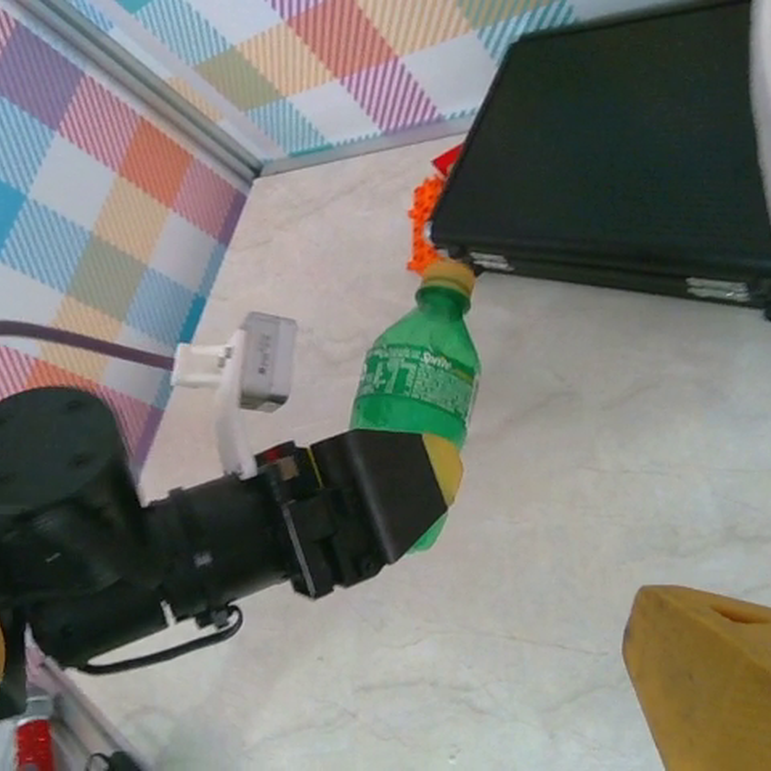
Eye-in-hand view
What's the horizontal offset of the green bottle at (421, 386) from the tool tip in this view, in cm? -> Right by 5.7 cm
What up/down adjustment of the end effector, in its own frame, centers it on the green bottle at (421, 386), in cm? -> Down by 6.4 cm
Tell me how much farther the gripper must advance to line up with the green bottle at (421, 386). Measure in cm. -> 21.1 cm
